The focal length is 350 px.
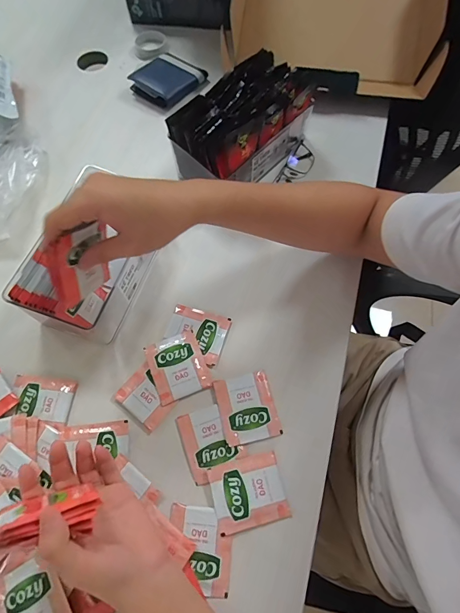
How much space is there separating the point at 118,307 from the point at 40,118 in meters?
0.404

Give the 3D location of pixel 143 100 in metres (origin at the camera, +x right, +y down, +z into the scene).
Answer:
(-0.154, -0.364, 0.627)

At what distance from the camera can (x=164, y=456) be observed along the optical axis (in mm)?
396

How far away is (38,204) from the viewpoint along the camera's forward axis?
541mm

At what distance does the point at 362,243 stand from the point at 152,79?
18.86 inches

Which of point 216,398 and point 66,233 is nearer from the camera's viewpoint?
point 66,233

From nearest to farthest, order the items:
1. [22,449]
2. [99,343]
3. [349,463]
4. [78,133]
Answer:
[22,449]
[99,343]
[349,463]
[78,133]

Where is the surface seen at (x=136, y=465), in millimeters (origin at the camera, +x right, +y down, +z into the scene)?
(-103, 175, 391)

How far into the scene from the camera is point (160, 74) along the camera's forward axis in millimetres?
631

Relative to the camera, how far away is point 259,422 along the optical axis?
40.7cm

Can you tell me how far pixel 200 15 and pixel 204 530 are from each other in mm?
866

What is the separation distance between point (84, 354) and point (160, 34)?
0.636 m

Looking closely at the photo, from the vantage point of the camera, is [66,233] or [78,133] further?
[78,133]

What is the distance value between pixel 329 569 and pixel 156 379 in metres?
0.382

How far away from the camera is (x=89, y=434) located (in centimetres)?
39.9

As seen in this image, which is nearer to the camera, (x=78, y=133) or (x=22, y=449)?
(x=22, y=449)

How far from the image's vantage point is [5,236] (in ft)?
1.694

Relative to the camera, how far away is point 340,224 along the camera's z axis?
0.393 metres

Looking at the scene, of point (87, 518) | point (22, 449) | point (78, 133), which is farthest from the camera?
point (78, 133)

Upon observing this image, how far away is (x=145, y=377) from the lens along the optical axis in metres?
0.429

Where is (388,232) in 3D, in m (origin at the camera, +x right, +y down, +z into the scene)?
(0.165, -0.077, 0.369)

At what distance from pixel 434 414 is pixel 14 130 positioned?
738 mm

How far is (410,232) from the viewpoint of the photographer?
35.3cm
